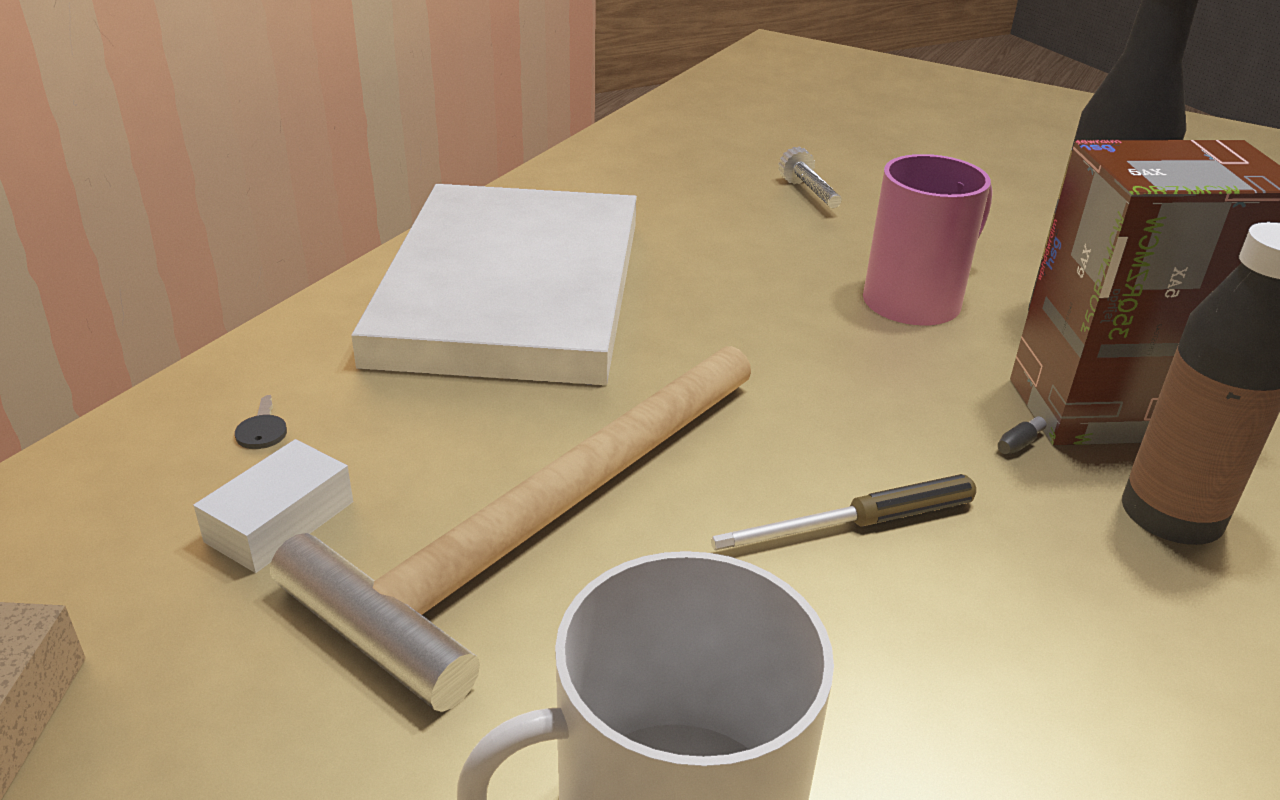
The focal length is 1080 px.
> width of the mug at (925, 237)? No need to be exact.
6 cm.
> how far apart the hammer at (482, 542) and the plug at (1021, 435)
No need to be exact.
31 cm.
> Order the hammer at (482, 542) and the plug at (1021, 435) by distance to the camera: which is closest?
The hammer.
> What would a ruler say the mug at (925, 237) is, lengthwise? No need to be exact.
11 cm.
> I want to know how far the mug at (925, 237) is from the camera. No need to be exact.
68 cm.
